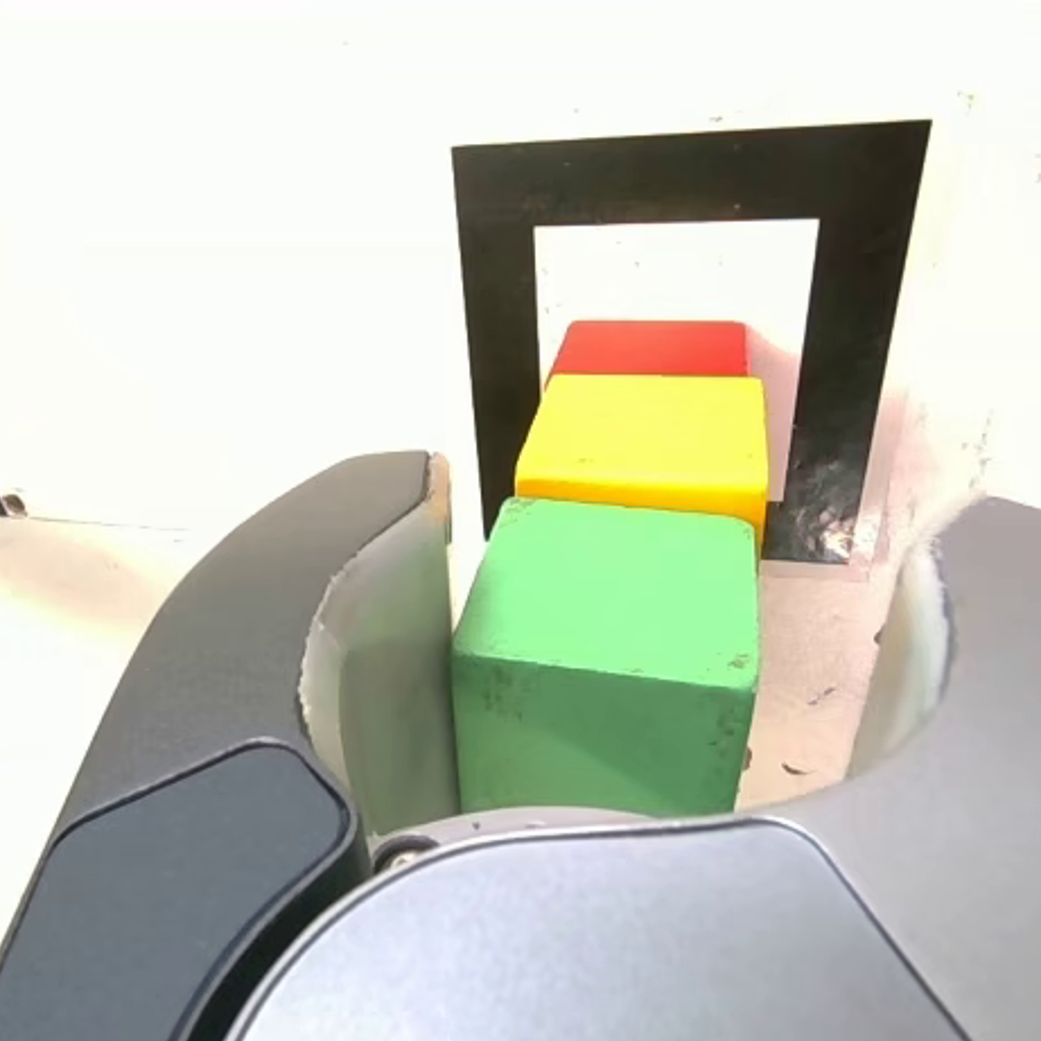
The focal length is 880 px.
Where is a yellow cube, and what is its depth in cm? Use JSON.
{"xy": [637, 441], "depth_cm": 15.1}
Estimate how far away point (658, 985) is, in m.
0.05
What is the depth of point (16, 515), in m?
0.30
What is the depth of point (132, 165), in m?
0.22
